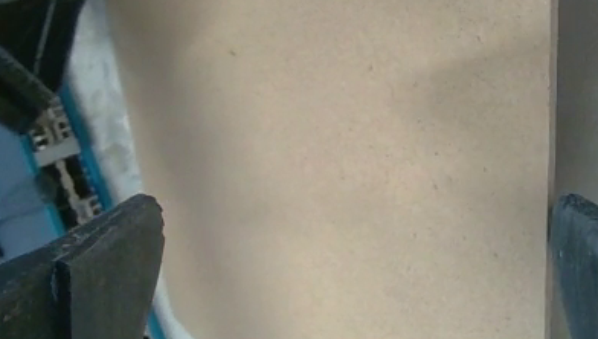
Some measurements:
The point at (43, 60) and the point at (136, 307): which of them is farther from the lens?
the point at (43, 60)

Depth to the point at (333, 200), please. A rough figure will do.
226 mm

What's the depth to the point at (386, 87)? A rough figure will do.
188 mm

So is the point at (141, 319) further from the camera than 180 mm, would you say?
no

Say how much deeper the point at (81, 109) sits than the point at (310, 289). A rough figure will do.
189 mm

